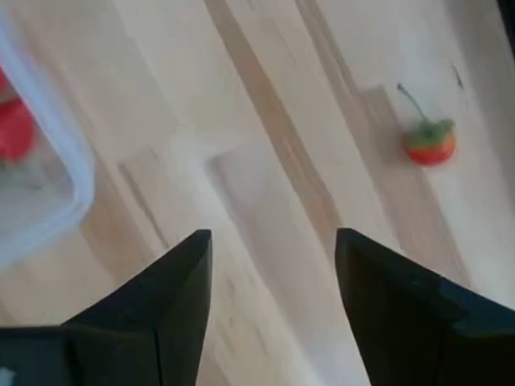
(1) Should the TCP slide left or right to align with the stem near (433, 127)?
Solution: right
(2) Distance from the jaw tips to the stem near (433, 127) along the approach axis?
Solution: 12 centimeters
